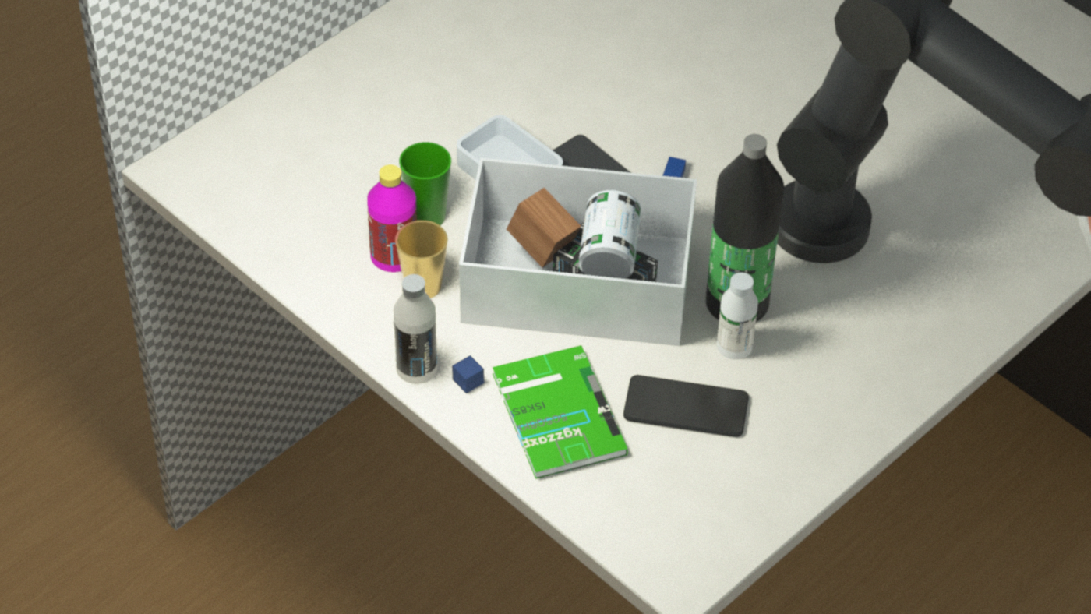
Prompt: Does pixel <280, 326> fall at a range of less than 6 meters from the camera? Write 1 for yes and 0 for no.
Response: 1

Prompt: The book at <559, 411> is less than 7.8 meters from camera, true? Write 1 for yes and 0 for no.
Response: 1

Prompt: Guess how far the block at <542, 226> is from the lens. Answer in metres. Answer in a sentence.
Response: By my estimate, the block at <542, 226> is 3.30 meters from the camera.

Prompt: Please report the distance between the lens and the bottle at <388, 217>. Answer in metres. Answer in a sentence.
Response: The bottle at <388, 217> appears at a camera distance of 3.30 meters.

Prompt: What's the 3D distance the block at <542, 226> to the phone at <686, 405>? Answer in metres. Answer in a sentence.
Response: The estimated distance from the phone at <686, 405> to the block at <542, 226> is 0.31 meters.

